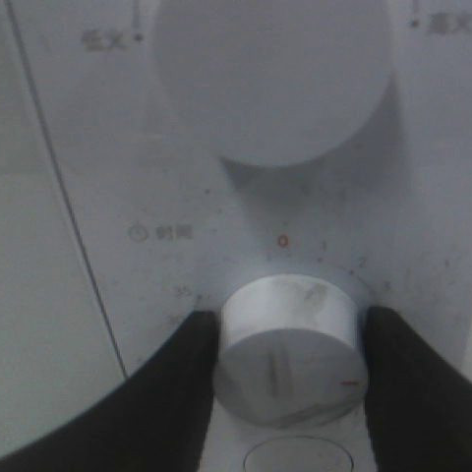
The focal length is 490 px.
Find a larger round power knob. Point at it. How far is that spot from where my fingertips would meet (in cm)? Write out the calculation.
Where the fingertips would meet: at (288, 344), depth ~ 12.0 cm
Larger round power knob: at (273, 73), depth ~ 7.6 cm
Forward = object depth - fingertip depth = 7.6 - 12.0 = -4.4 cm
Right of the fingertips ~ -0.2 cm
Down from the fingertips ~ -5.3 cm
Total distance = sqrt(forward**2 + right**2 + down**2) = sqrt((-4.4)**2 + (-0.2)**2 + (-5.3)**2) = 6.9 cm
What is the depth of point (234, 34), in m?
0.07
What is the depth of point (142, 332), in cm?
12.9
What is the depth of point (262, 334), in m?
0.11
